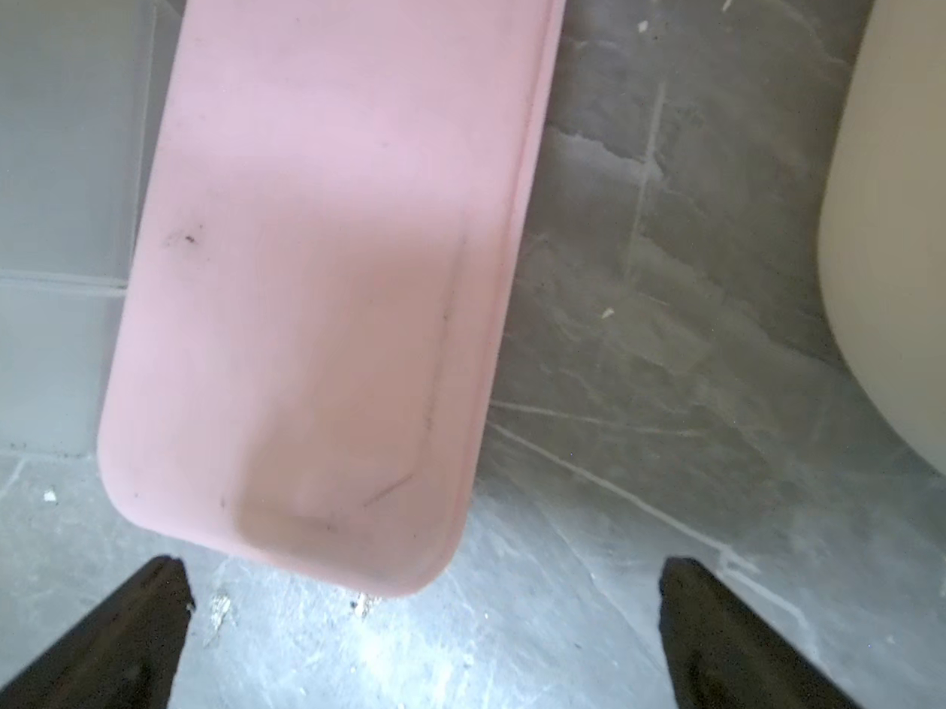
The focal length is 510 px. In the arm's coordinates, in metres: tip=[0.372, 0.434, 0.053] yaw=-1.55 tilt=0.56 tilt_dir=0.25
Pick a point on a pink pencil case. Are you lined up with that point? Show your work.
Pink pencil case: pixel (340, 194)
Where the gripper would land: (422, 548)
Offset right in the image ≈ -0.019 m
Offset up in the image ≈ 0.073 m
Image right, in the arm's axes = (cos(yaw), sin(yaw)) = (cos(-1.55), sin(-1.55)) = (0.021, -1.000)
Image up, in the arm's axes = (-sin(yaw), cos(yaw)) = (1.000, 0.021)
Move = offset right · image right + offset up · image up = -0.019 · (0.021, -1.000) + 0.073 · (1.000, 0.021) = (0.073, 0.021) m
Goal = tip + move = (0.372, 0.434) + (0.073, 0.021) = (0.445, 0.455) m
Length of the move = √(0.073² + 0.021²) = 0.076 m
Lined up (within 0.02 m)? 0.076 ≥ 0.02, so no
